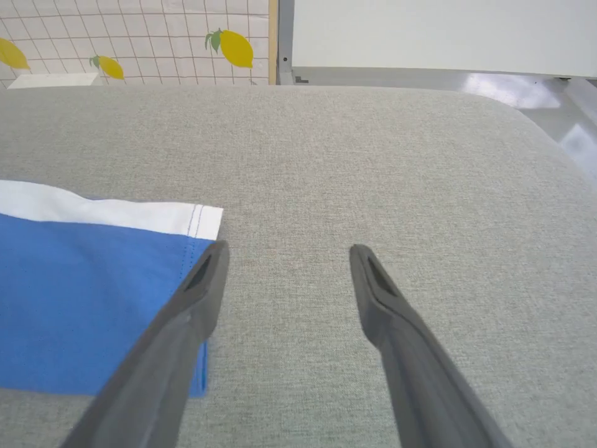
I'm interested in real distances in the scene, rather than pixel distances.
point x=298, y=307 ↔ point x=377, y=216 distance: 0.10 m
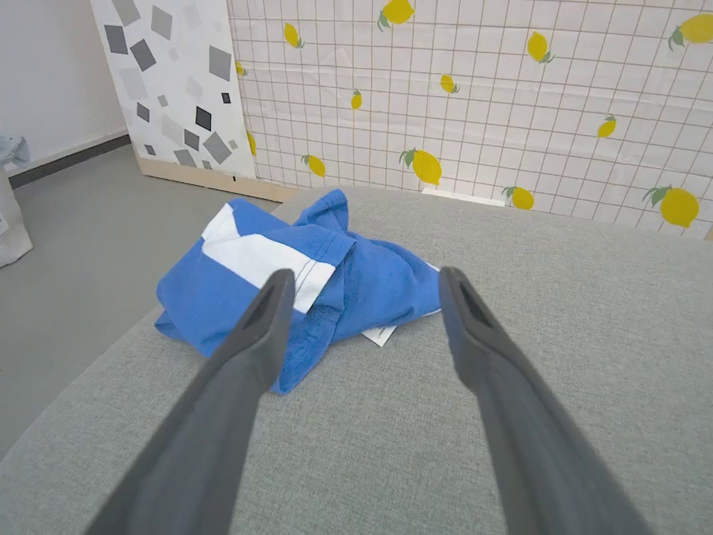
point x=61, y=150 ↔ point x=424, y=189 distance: 1.55 m
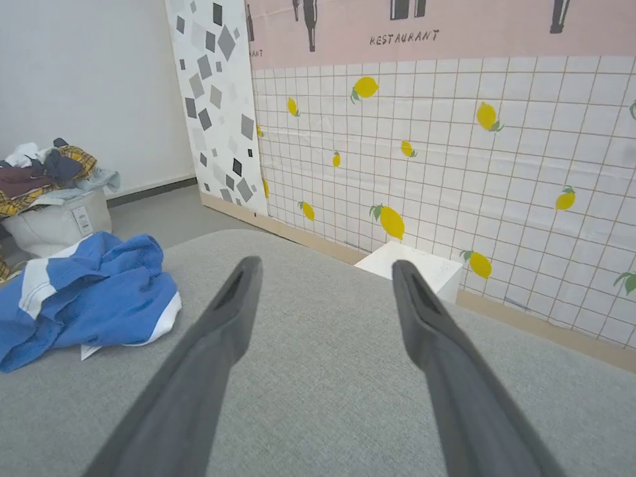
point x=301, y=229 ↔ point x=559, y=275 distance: 0.80 m
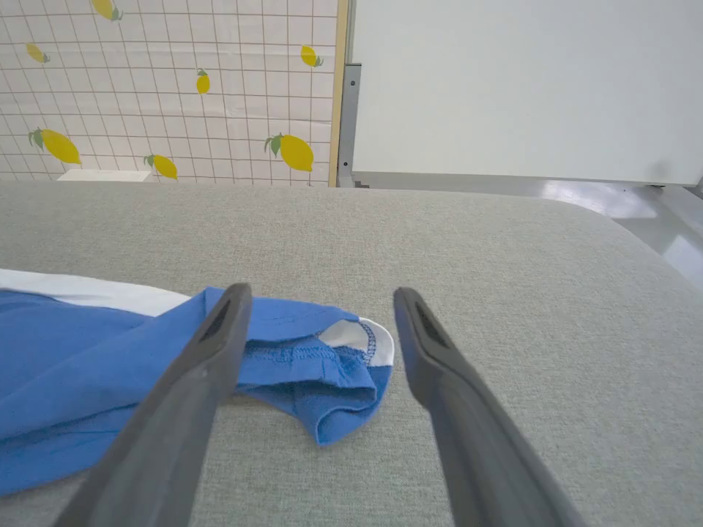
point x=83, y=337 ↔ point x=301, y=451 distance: 0.13 m
